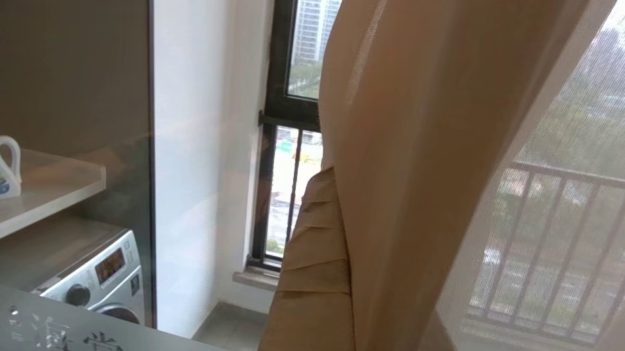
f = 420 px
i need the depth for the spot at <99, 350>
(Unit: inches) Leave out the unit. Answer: 12.2
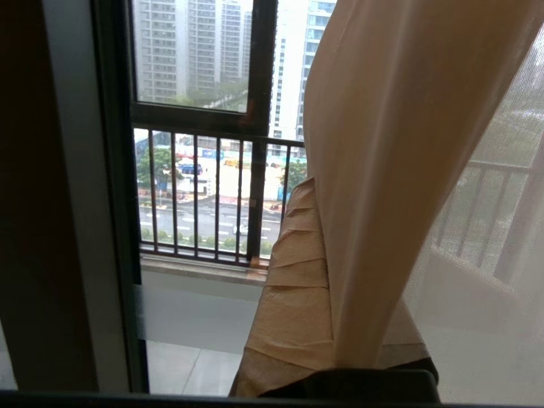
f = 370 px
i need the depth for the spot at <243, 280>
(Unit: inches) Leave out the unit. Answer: 78.1
